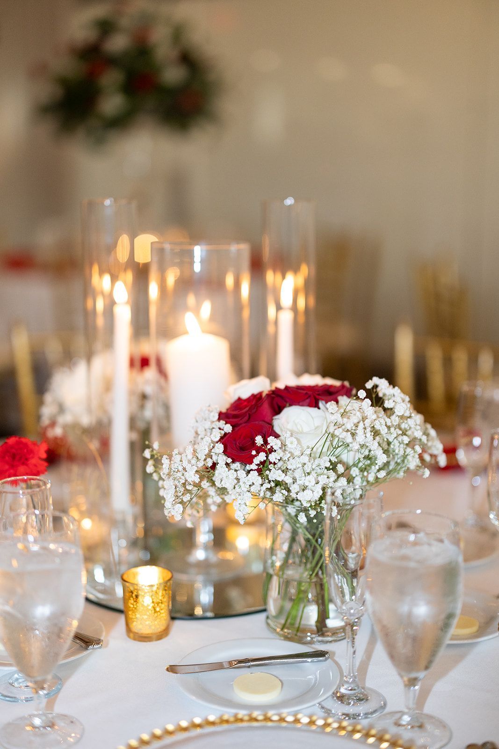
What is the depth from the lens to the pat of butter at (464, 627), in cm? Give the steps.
Edges: (454, 627), (479, 627)
Real size across the line of sight ≈ 2.4 cm
Size in the image = 479 − 454 = 25 px
Focal length ≈ 1720 px
Distance = focal length × real size ÷ size in the image = 1720 × 2.4 ÷ 25 = 165.1 cm
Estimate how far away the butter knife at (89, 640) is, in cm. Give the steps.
Edges: (72, 637), (102, 646)
Real size across the line of sight ≈ 3.0 cm
Size in the image = √((102 − 72)² + (646 − 637)²) = 31 px
Distance = focal length × real size ÷ size in the image = 1720 × 3.0 ÷ 31 = 166.5 cm
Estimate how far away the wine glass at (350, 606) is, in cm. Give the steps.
Edges: (353, 506), (352, 720)
Real size across the line of sight ≈ 19.5 cm
Size in the image = √((353 − 352)² + (720 − 506)²) = 214 px
Distance = focal length × real size ÷ size in the image = 1720 × 19.5 ÷ 214 = 156.7 cm
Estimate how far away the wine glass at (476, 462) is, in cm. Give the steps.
Edges: (478, 381), (477, 563)
Real size across the line of sight ≈ 21.2 cm
Size in the image = √((478 − 477)² + (563 − 381)²) = 182 px
Distance = focal length × real size ÷ size in the image = 1720 × 21.2 ÷ 182 = 200.4 cm
